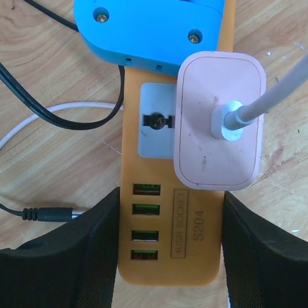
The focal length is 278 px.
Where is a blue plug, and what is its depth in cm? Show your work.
Pixel: (154, 29)
Edge pixels: (83, 38), (219, 38)
Apparent size = 219 - 83 = 136 px
Real size ≈ 5.1 cm
Depth = focal length * real size / apparent size = 278 * 5.1 / 136 = 10.4 cm
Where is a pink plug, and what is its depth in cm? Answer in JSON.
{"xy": [218, 122], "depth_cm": 8.3}
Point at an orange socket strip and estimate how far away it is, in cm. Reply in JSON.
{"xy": [189, 224], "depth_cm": 12.2}
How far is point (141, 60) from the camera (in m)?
0.10
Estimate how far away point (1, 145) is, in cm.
15.7
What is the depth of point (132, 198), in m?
0.12
